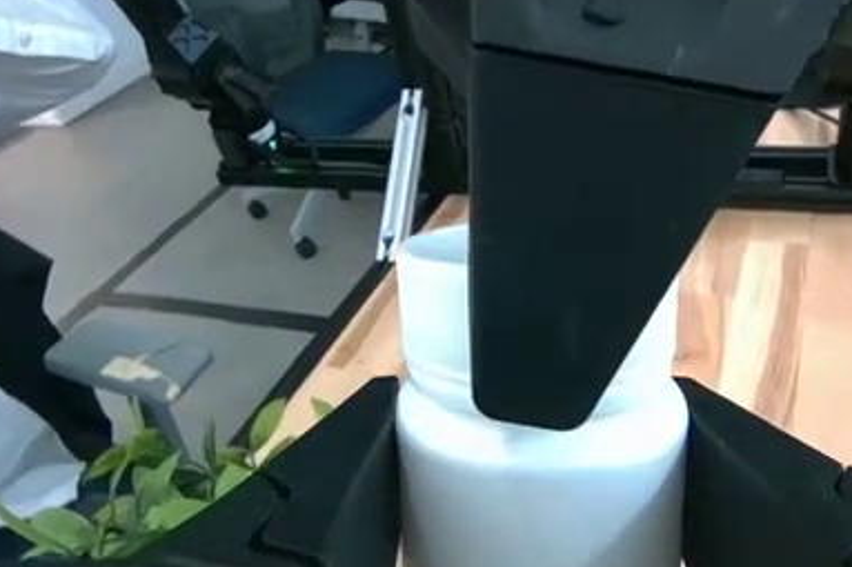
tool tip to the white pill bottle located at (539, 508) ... 1.2 inches.
